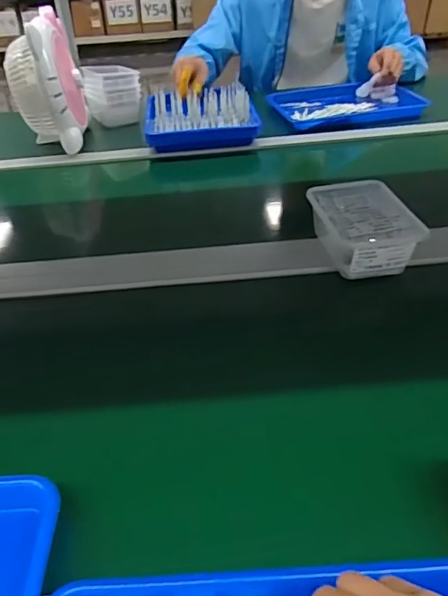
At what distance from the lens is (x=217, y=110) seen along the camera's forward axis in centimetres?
109.7

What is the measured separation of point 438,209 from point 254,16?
2.677 ft

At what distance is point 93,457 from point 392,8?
1474 mm

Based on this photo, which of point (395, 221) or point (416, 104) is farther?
point (416, 104)

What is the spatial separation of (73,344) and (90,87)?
79.7cm

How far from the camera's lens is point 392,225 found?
65.8 cm

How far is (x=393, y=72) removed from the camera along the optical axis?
49.00 inches

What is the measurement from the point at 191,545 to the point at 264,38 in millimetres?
1331

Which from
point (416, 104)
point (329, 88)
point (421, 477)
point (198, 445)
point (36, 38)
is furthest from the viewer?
point (329, 88)

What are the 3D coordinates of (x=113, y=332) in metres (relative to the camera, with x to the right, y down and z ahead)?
(-0.170, 0.053, 0.735)

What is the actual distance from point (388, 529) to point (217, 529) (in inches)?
9.10

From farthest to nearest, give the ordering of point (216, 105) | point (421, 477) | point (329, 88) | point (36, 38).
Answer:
point (329, 88), point (216, 105), point (36, 38), point (421, 477)

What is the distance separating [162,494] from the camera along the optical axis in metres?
0.700

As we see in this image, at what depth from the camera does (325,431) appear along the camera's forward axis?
0.709 meters

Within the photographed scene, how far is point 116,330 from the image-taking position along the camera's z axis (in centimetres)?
73.6

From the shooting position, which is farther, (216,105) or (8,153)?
(8,153)

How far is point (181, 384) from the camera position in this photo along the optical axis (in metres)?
0.742

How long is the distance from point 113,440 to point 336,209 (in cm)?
46.6

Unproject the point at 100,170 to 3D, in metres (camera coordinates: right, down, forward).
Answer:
(-0.306, -0.313, 1.198)

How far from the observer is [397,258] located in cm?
64.9

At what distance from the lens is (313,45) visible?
4.817 feet

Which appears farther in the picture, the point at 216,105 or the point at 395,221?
the point at 216,105

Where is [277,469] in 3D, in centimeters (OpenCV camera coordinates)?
(7.8, 25.2, 70.7)
